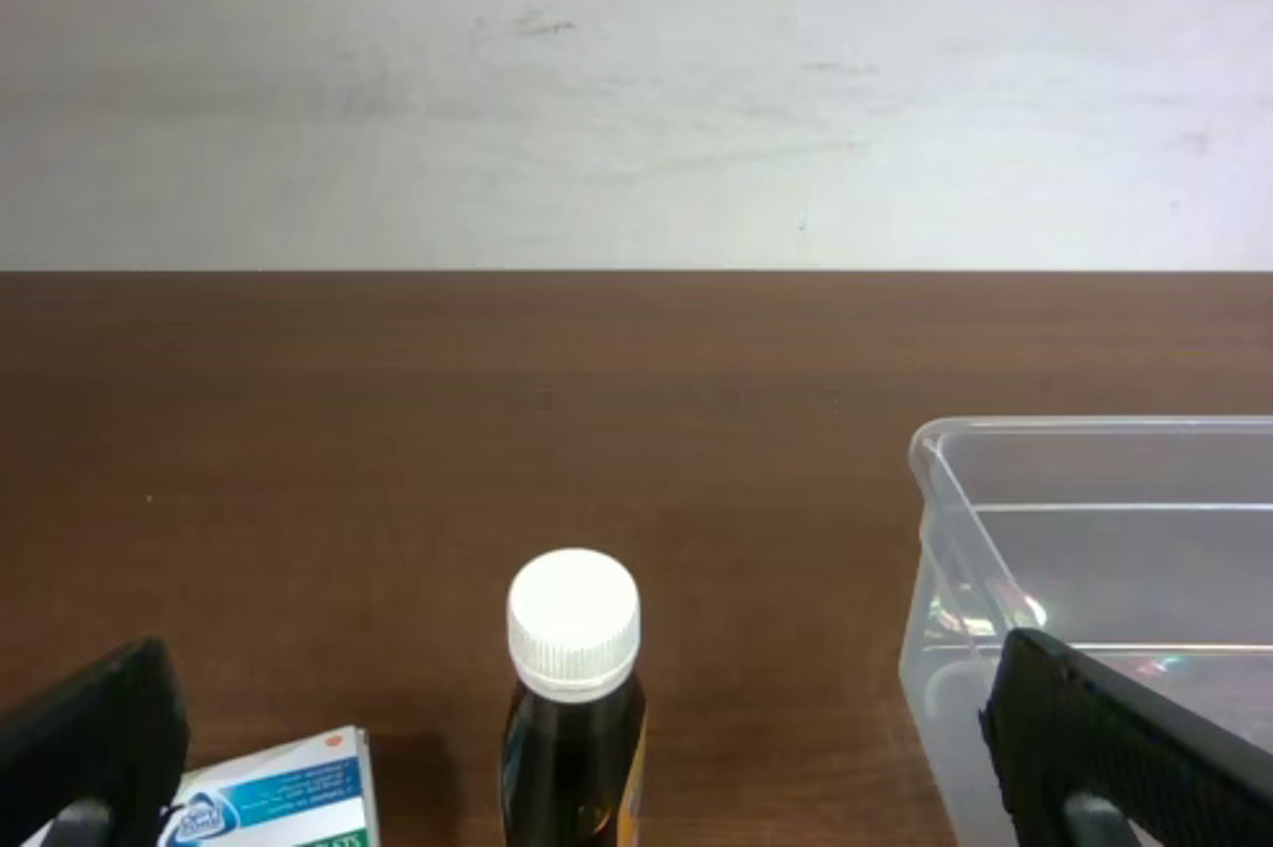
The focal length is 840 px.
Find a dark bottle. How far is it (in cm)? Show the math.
Position in the image: (571, 757)
Opposite edges: (515, 698), (644, 698)
Size in pixels = 644 - 515 = 129 px
True size ≈ 3.0 cm
Depth = focal length * true size / size in pixels = 840 * 3.0 / 129 = 19.5 cm
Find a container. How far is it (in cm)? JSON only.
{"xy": [1196, 540], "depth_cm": 28.4}
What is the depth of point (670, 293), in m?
0.595
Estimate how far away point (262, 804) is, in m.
0.227
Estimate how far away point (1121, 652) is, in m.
0.312
